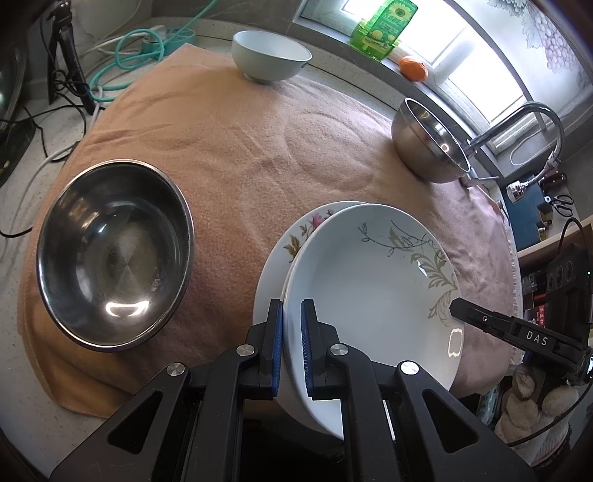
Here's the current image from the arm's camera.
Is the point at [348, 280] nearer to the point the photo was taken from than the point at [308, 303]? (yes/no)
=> No.
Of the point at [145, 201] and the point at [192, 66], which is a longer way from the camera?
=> The point at [192, 66].
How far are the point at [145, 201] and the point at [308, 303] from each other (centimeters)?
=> Approx. 11.9 cm.
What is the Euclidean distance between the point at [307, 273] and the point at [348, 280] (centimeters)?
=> Approx. 4.5 cm.
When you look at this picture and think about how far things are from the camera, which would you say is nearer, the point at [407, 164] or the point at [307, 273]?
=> The point at [307, 273].
